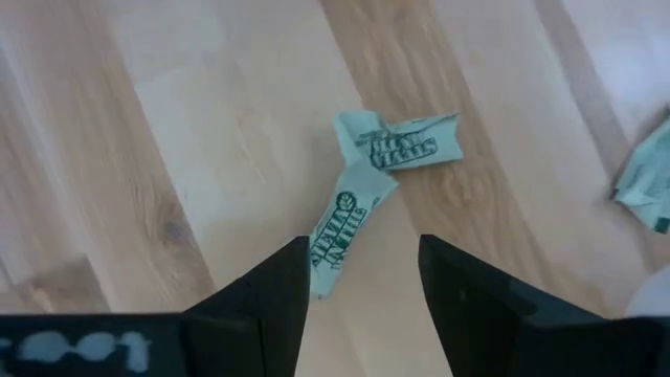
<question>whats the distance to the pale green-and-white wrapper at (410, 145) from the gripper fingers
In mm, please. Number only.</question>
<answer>51</answer>
